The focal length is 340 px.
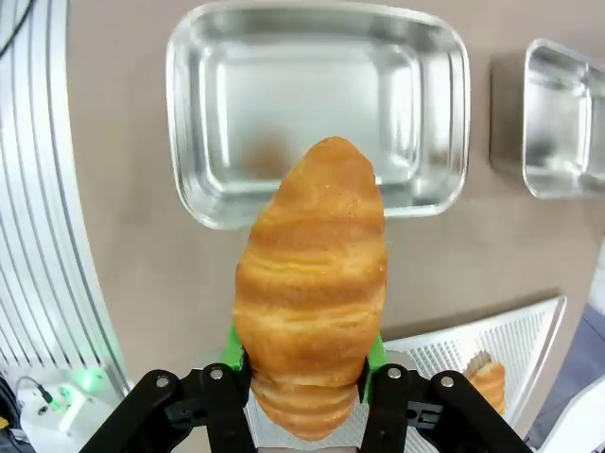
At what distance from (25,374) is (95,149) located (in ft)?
1.49

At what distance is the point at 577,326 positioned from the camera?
39.3 cm

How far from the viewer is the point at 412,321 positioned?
0.32 metres

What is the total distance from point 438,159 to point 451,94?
0.157 ft

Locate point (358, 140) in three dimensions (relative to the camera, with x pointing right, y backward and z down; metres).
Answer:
(0.041, -0.246, -0.069)

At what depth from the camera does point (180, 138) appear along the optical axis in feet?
0.59

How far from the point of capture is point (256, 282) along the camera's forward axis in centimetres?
10.8

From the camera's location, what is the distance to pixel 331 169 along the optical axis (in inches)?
4.22

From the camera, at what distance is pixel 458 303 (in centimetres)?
32.0

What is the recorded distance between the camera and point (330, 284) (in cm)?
10.4

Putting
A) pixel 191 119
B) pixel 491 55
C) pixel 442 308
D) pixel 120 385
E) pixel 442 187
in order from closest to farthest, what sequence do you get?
pixel 191 119 → pixel 442 187 → pixel 491 55 → pixel 442 308 → pixel 120 385

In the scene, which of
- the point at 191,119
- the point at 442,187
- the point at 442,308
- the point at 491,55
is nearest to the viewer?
the point at 191,119

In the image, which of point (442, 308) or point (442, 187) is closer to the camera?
point (442, 187)

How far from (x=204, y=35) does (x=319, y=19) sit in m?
0.07

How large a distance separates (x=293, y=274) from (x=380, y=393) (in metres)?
0.04

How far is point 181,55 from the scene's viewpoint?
16.8 centimetres

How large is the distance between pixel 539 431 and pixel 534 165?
2.969 feet

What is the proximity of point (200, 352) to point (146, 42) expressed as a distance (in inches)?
10.20

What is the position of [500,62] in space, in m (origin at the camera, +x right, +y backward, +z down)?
(0.166, -0.231, -0.144)

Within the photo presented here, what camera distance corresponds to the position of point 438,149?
0.23 m

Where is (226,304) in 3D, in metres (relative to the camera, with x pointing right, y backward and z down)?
(-0.064, -0.276, 0.059)

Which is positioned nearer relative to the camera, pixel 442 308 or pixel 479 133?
pixel 479 133

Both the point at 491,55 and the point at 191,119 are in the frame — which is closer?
the point at 191,119
